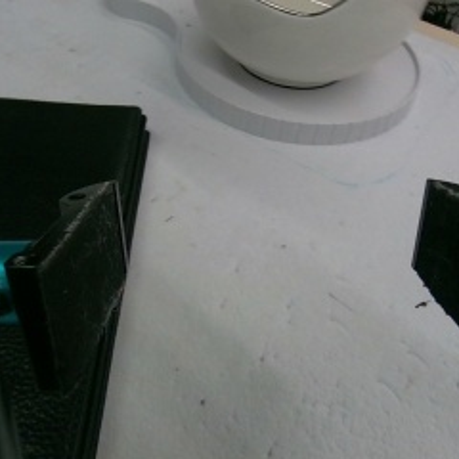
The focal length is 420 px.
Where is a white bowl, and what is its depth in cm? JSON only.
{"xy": [306, 43], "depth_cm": 20.8}
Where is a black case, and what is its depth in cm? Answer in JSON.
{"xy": [29, 150], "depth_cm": 19.7}
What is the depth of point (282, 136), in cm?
24.2
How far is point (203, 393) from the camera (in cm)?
15.3
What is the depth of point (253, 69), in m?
0.249
